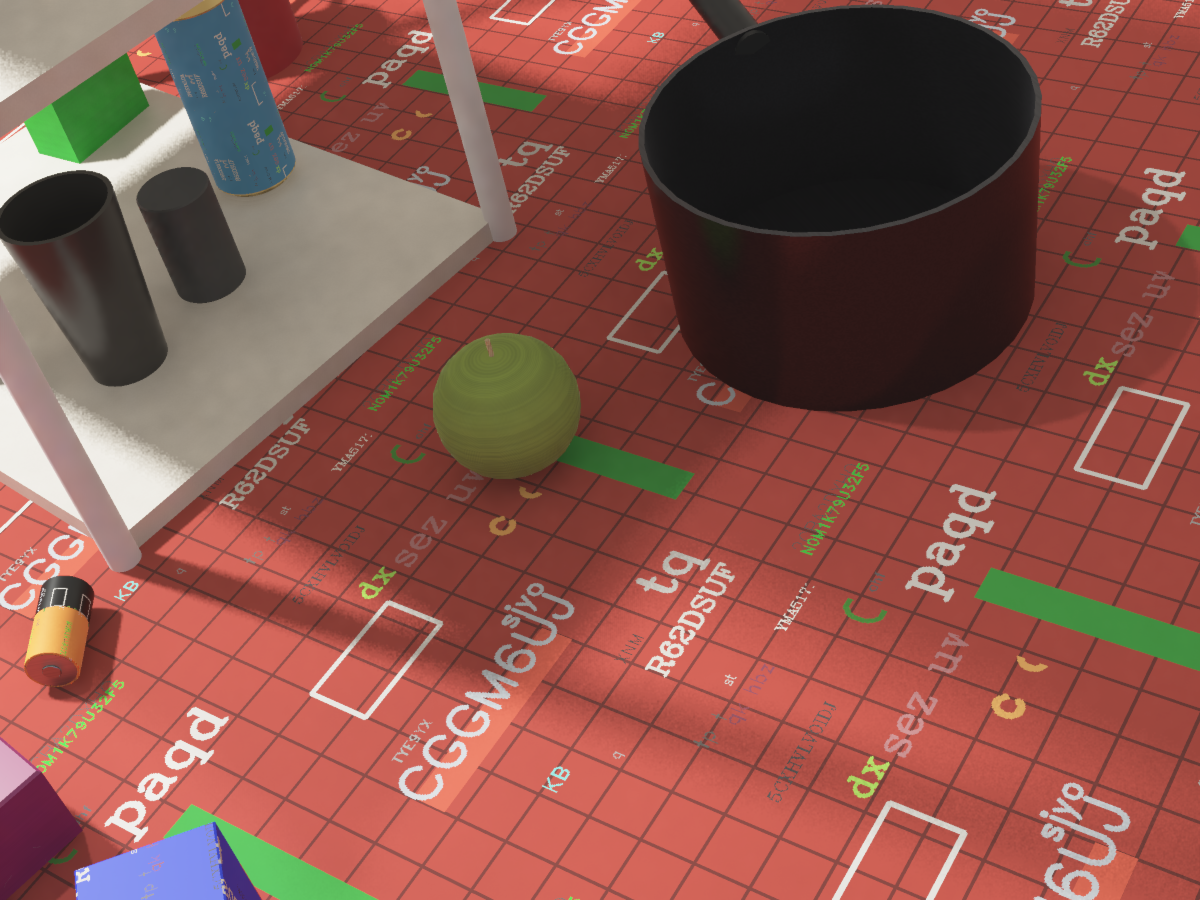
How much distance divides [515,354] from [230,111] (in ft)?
1.009

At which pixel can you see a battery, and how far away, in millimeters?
(59, 631), 812 millimeters

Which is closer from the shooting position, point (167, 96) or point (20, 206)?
point (20, 206)

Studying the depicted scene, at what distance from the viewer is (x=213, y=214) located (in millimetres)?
969

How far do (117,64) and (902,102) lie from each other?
536 mm

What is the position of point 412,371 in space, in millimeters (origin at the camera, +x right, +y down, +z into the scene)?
(-104, -44, 941)

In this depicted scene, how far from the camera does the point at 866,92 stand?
0.946m

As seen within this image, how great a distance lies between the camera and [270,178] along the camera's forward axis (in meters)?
1.061

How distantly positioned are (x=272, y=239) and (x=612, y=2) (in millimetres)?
320

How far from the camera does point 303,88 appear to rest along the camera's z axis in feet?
3.872

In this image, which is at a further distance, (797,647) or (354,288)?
(354,288)

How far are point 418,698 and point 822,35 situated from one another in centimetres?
42.4

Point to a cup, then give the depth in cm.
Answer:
(86, 273), 89.4 cm

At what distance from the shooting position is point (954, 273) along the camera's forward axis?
0.806m

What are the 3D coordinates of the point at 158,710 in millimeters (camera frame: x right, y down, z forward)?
(-208, 123, 798)

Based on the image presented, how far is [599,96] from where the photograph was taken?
110.6 cm

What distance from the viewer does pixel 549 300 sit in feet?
3.165

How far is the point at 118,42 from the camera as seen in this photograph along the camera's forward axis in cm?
76.3
